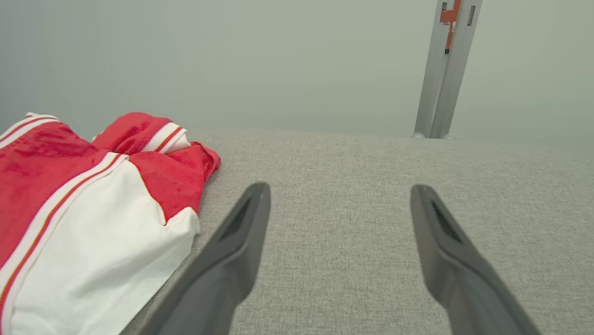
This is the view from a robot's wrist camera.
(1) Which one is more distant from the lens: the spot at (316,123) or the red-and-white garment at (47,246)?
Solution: The spot at (316,123).
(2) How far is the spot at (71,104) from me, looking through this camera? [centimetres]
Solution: 80.5 centimetres.
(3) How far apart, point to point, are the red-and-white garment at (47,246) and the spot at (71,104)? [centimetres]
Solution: 70.0 centimetres.
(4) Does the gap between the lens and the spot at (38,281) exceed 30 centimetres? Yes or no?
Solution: No.
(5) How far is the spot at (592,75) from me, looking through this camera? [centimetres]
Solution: 65.2 centimetres.
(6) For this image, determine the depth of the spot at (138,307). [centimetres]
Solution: 21.8 centimetres.
